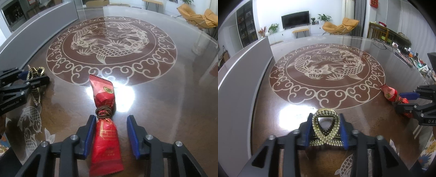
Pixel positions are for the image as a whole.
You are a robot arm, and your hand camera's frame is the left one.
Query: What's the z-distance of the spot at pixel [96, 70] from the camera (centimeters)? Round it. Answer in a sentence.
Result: Seen from the camera, the spot at pixel [96, 70] lies at a depth of 17 cm.
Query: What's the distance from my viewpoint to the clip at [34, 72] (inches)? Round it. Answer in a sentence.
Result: From where the picture was taken, the clip at [34, 72] is about 6 in away.
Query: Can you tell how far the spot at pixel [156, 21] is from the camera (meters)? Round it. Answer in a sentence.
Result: The range from the camera to the spot at pixel [156, 21] is 0.29 m.
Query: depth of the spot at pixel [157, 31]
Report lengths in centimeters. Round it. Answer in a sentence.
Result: The spot at pixel [157, 31] appears at a camera distance of 24 cm.
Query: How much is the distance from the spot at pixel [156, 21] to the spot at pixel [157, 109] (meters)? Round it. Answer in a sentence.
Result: The distance separating the spot at pixel [156, 21] and the spot at pixel [157, 109] is roughly 0.35 m.
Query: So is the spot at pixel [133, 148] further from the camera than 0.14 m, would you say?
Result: no
